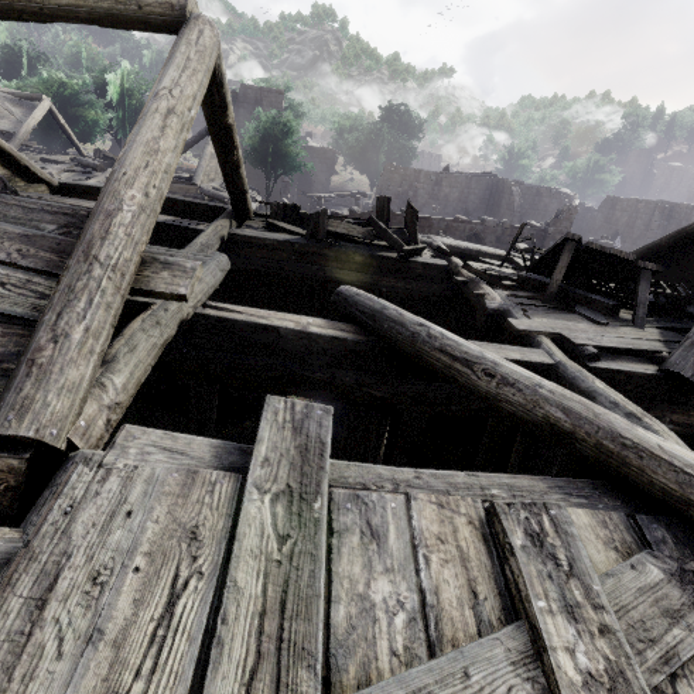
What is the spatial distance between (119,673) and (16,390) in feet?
5.54

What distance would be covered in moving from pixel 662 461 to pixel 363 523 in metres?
2.09

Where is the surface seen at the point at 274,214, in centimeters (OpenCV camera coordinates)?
(-154, -284, 945)

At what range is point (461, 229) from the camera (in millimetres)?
23276

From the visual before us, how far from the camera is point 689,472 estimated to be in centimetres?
304

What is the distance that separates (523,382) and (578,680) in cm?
220

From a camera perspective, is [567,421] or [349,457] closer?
[567,421]

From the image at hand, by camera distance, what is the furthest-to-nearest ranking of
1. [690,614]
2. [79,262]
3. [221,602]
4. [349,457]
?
[349,457] > [79,262] > [690,614] > [221,602]

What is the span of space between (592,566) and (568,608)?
354 mm

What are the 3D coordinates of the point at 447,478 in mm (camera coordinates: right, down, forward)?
(691, 901, 3189)

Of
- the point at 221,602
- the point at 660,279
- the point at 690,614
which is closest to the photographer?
the point at 221,602

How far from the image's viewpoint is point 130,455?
9.08 feet

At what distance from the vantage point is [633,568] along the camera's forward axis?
8.90 feet

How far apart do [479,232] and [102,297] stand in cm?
2278

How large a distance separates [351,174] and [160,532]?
270ft

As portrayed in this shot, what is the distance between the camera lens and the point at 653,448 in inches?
127

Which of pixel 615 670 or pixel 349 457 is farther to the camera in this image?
pixel 349 457

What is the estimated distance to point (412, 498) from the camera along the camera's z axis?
2.89 meters

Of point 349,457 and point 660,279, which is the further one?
point 660,279

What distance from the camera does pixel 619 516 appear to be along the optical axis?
3084 mm

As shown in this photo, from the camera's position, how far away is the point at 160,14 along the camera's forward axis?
5.05 m

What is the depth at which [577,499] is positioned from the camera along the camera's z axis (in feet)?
10.4

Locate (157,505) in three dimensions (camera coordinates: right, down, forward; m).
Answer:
(-1.05, 0.87, 2.51)
